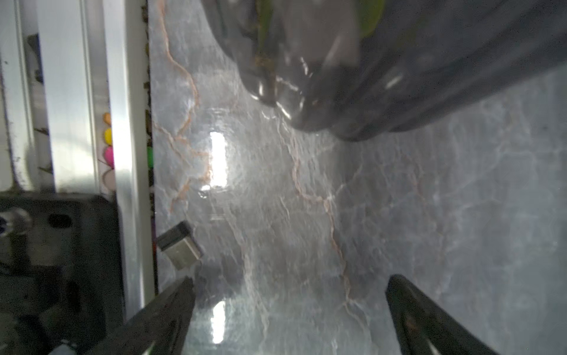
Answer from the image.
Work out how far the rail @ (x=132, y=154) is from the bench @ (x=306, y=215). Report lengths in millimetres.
90 millimetres
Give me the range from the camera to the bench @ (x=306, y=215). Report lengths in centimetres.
10.0 centimetres
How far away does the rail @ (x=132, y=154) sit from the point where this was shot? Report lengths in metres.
0.097 metres
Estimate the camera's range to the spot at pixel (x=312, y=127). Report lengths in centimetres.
9.5 centimetres
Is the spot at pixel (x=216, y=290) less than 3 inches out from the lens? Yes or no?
No
